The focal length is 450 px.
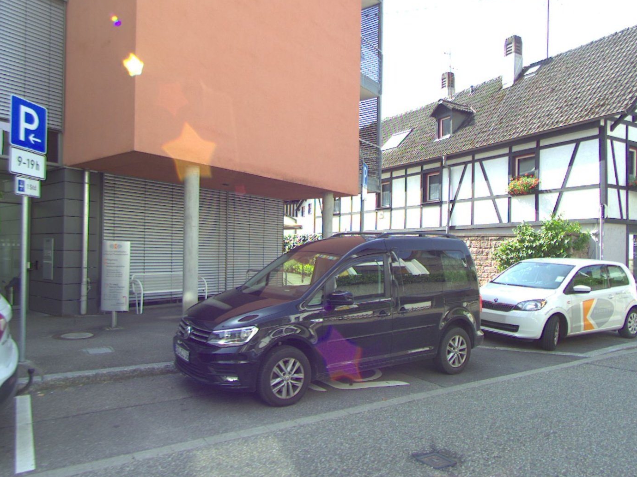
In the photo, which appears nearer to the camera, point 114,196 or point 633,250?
point 114,196

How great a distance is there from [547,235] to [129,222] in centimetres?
1188

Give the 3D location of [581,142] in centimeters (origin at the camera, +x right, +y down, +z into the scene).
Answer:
(800, -282, 1469)

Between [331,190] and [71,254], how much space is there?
6752 millimetres

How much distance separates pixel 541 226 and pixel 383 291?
1063cm

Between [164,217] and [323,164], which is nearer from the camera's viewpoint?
[164,217]

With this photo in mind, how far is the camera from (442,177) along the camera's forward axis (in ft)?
62.9

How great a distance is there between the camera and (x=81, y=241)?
9081mm

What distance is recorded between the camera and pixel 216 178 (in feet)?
34.7

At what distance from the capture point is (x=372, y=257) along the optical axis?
223 inches

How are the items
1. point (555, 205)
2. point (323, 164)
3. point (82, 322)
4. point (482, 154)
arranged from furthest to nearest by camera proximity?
point (482, 154) > point (555, 205) > point (323, 164) > point (82, 322)

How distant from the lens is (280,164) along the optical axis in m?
10.6

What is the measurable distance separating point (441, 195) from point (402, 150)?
3654 millimetres

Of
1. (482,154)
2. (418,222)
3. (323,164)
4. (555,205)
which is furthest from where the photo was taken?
(418,222)

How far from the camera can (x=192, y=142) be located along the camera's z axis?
8478mm

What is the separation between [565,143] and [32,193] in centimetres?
1507

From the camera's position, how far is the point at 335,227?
25360mm

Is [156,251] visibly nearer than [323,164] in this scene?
Yes

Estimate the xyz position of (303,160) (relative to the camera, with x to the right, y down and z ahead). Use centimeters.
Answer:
(-39, -186, 1133)

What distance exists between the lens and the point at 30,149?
222 inches

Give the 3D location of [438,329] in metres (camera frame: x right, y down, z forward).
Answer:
(1.59, 1.18, 6.24)

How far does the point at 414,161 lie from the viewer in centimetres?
2015

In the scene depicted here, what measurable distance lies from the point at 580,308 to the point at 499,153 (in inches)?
385
